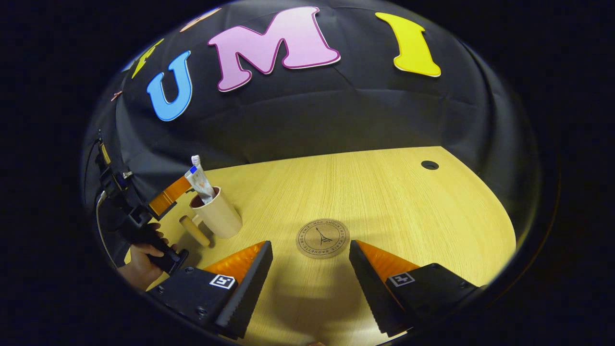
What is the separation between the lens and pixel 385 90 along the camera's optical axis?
0.334 metres

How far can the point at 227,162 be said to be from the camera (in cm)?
61.2

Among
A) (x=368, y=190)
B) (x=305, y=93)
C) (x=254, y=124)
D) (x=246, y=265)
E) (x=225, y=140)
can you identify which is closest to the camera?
(x=246, y=265)

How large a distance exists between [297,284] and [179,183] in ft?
0.880

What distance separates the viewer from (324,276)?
0.179 m

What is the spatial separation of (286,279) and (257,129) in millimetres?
482

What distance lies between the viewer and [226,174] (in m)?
0.599

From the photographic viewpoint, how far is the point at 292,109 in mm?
415

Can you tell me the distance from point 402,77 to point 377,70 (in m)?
0.084

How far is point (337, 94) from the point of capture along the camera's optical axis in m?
0.368

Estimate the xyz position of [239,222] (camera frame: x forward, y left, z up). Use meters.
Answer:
(0.303, 0.150, -0.111)

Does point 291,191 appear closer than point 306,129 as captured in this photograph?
Yes

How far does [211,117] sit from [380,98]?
0.563 metres

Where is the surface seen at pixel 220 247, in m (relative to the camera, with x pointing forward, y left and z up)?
(0.255, 0.182, -0.167)

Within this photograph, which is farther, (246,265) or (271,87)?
(271,87)

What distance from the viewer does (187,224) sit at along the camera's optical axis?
199 mm

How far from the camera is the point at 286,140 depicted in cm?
50.7

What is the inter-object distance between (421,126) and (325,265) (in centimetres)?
53.7

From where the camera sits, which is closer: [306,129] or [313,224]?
[313,224]

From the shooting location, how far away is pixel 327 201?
33.0 centimetres

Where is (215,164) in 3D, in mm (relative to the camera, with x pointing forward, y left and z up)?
(622, 421, 71)

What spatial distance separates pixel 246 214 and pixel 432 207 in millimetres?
418

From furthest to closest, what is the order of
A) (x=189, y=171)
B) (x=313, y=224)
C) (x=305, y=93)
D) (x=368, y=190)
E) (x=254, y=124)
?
(x=254, y=124) > (x=305, y=93) > (x=368, y=190) > (x=313, y=224) > (x=189, y=171)
